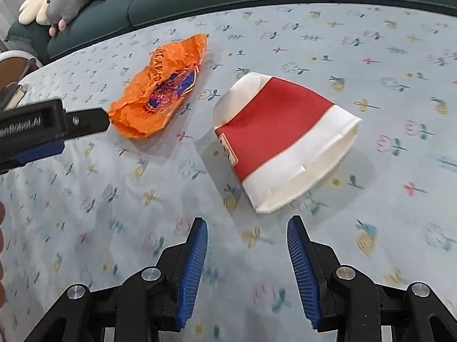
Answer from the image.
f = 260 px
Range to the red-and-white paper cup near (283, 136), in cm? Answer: 16.3 cm
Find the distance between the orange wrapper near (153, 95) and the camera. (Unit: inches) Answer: 10.4 in
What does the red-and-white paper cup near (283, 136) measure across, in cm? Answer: 7.8 cm
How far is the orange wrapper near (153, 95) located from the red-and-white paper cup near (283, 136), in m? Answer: 0.171 m
